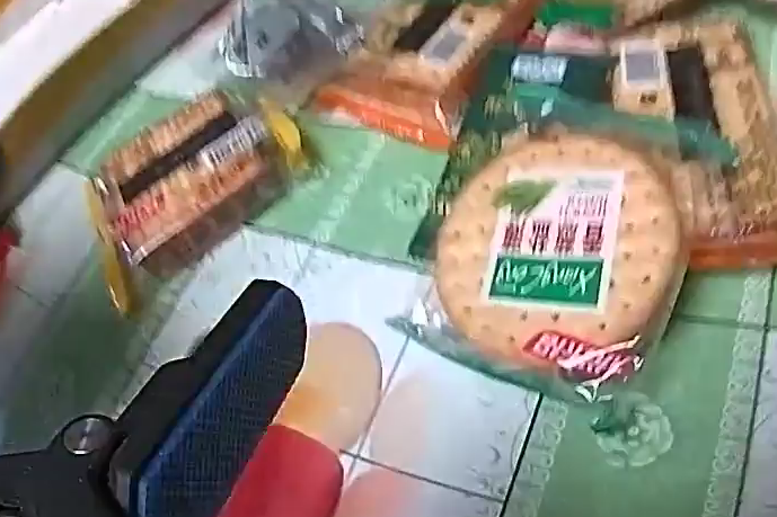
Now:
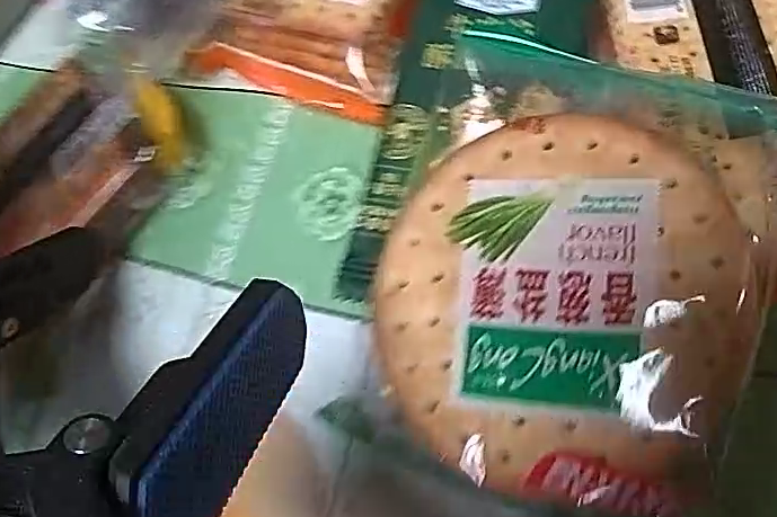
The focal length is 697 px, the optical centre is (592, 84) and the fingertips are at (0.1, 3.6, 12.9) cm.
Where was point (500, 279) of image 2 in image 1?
[520, 228]
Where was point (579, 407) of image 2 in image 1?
[561, 304]
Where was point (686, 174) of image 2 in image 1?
[643, 168]
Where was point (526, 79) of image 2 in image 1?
[550, 115]
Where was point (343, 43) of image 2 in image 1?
[428, 93]
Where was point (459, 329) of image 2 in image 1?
[491, 258]
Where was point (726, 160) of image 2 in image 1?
[678, 174]
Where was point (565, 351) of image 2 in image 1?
[557, 270]
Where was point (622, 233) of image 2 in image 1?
[600, 201]
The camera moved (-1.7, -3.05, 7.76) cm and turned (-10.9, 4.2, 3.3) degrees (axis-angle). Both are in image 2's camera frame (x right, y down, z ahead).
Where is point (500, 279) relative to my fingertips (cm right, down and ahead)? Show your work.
Match in image 1: (520, 228)
Lens distortion: small
With the camera's turn undone = (520, 228) rotated by (10.9, -4.2, -3.3) degrees = (474, 99)
Disparity in y = 99 - 279 = -180 px
Pixels from centre = 99 - 84 = 15 px
Depth = (focal length * move down - pixels from centre * move ahead) / disparity = (697 * (-3.05) - 15 * 7.76) / (-180) = (-2125.85 - 116.4) / (-180) = -2242.25 / (-180) = 12.5 cm
Right of the camera = (x - centre x) * depth / focal length = (500 - 592) * 12.5 / 697 = -1.6 cm
Down from the camera = (y - centre y) * depth / focal length = (279 - 84) * 12.5 / 697 = 3.5 cm
From the fingertips = (right, down, depth) - fingertips = (-1.6, 3.5, 12.5) - (0.1, 3.6, 12.9) = (-1.7, -0.1, -0.4) cm
Is that point where the fingertips would close? yes
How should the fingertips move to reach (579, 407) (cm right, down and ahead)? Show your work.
Match in image 1: (561, 304)
Lens distortion: large, but it has little effect on this depth
With the camera's turn undone = (561, 304) rotated by (10.9, -4.2, -3.3) degrees = (520, 168)
Disparity in y = 168 - 407 = -239 px
Pixels from centre = 168 - 84 = 84 px
Depth = (focal length * move down - pixels from centre * move ahead) / disparity = (697 * (-3.05) - 84 * 7.76) / (-239) = (-2125.85 - 651.84) / (-239) = -2777.69 / (-239) = 11.6 cm
Right of the camera: about -0.2 cm
Down from the camera: about 5.8 cm
From the fingertips = (right, down, depth) - fingertips = (-0.2, 5.8, 11.6) - (0.1, 3.6, 12.9) = (-0.3, 2.2, -1.3) cm
Is that point where the fingertips would close? maybe
